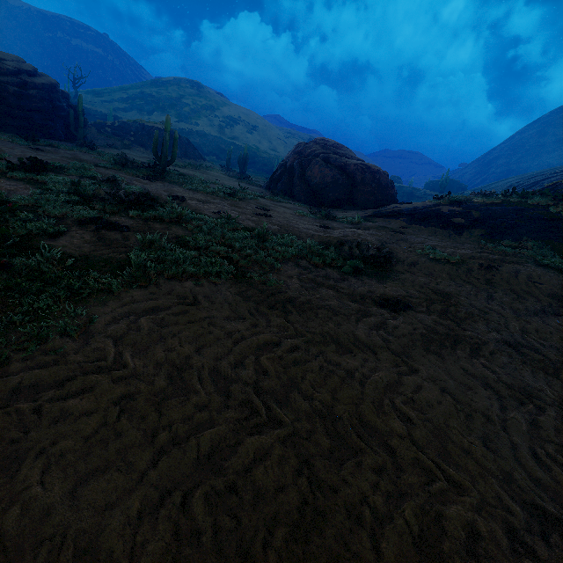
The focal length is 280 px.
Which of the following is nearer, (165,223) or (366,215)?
(165,223)

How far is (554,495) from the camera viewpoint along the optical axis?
86.5 inches

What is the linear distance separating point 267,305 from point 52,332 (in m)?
2.42

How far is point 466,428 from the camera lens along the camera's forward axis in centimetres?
266

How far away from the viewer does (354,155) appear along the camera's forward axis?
68.8ft

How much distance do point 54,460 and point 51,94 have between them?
29.1 m

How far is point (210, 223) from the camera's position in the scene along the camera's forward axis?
7.30m

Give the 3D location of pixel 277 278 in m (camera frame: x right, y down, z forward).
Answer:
(-0.07, -0.06, 5.24)

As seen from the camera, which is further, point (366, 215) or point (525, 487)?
point (366, 215)

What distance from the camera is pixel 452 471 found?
215 cm

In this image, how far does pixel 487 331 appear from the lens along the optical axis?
16.0ft

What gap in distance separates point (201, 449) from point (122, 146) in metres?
35.8

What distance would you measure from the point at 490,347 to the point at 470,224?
9.61 meters

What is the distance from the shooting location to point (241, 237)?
697cm

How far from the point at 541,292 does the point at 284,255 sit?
6.42 m

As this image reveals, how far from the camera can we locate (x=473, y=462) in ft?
7.49

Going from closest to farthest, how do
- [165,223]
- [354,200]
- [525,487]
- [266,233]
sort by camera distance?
1. [525,487]
2. [165,223]
3. [266,233]
4. [354,200]

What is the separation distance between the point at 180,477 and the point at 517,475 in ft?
8.51

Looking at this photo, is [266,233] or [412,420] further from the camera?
[266,233]

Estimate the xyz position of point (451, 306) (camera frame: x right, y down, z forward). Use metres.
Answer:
(3.41, 0.50, 5.64)

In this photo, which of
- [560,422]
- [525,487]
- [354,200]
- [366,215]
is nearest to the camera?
[525,487]

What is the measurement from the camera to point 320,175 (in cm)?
1858

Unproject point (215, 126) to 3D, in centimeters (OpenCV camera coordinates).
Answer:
(-1506, -3568, 6469)
